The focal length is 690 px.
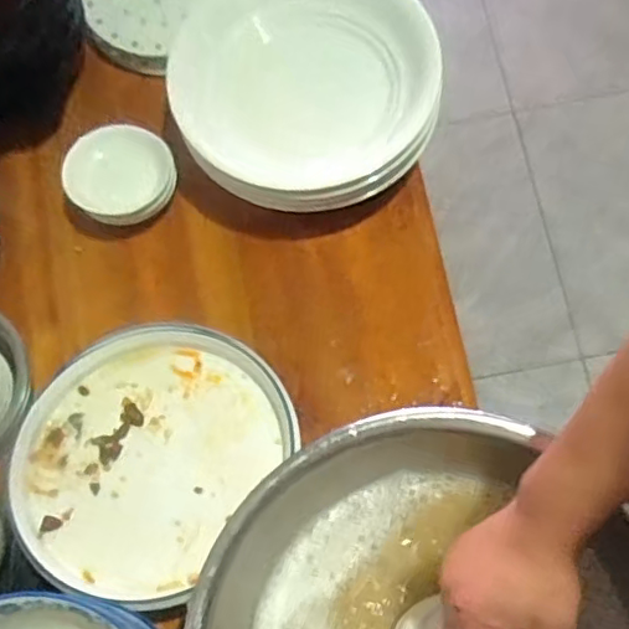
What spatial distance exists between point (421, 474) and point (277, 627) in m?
0.173

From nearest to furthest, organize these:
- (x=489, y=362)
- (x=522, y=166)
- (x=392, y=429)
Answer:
(x=392, y=429)
(x=489, y=362)
(x=522, y=166)

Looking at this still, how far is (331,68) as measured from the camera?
0.713m

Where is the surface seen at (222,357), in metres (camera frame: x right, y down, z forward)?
(-0.081, 0.043, 0.631)

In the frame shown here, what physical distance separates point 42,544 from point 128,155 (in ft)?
1.196

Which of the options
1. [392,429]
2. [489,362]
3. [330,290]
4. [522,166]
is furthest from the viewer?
[522,166]

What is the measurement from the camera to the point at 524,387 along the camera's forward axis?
136.0 cm

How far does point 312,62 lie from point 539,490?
472mm

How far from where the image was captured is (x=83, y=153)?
692 millimetres

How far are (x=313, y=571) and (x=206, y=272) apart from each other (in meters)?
0.306

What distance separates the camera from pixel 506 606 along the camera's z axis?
409 millimetres

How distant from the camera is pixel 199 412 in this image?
0.607 metres

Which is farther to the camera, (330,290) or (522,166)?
(522,166)

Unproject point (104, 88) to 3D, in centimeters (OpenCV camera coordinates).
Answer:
(-20.5, -21.3, 77.3)

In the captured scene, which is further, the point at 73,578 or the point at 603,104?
the point at 603,104

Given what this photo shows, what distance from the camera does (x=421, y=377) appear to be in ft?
2.086

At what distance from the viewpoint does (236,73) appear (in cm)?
70.4

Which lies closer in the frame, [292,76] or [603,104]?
[292,76]

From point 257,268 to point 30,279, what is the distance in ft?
0.752

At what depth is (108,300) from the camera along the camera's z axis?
27.32 inches

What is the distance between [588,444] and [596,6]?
1.540 metres

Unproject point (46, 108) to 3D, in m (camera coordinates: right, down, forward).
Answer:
(-0.248, -0.181, 0.726)

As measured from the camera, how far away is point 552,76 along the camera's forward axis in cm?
164.0
